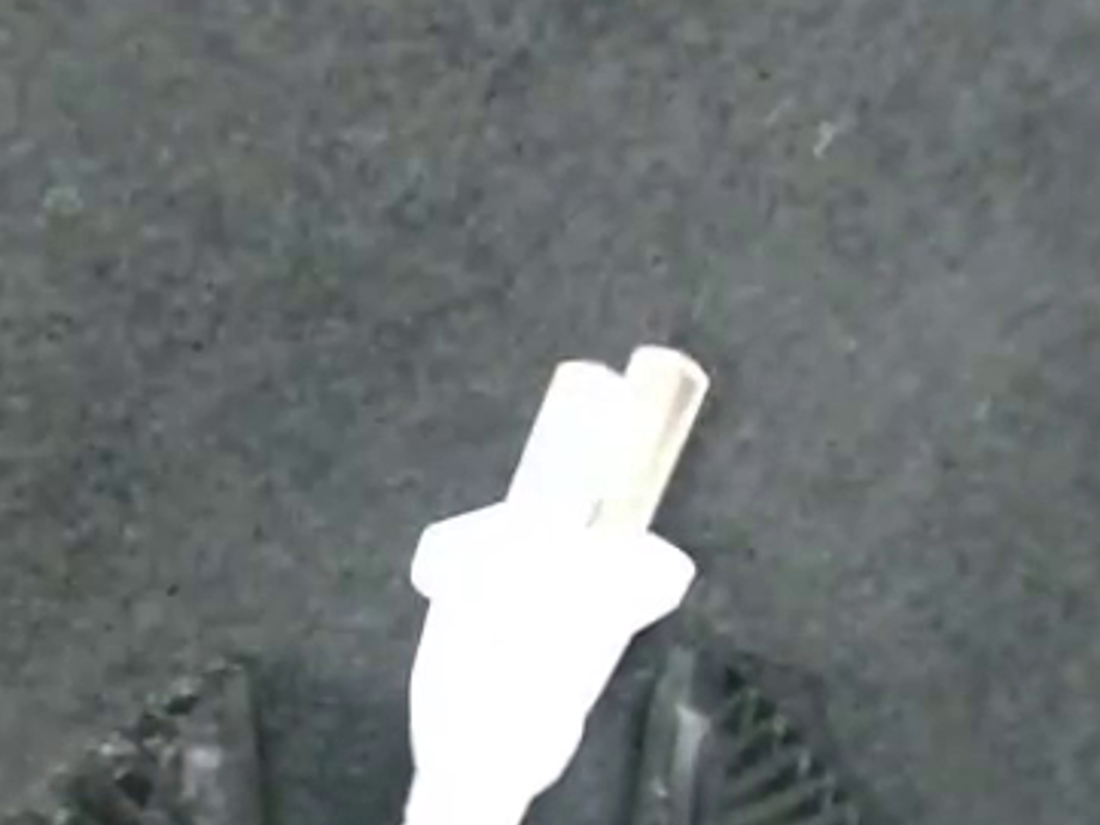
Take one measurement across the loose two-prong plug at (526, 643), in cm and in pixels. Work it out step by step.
Actual span ≈ 1.8 cm
Endpoints: (413, 570), (602, 692)
Span in pixels = sqrt((602 - 413)^2 + (692 - 570)^2) = 225 px
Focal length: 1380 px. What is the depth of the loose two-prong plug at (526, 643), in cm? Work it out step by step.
Distance = focal length * actual span / span in pixels = 1380 * 1.8 / 225 = 11.0 cm
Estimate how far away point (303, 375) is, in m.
0.113
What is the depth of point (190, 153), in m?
0.108
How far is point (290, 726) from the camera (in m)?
0.122
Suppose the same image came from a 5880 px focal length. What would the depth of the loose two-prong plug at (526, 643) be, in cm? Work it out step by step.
Distance = focal length * actual span / span in pixels = 5880 * 1.8 / 225 = 47.0 cm
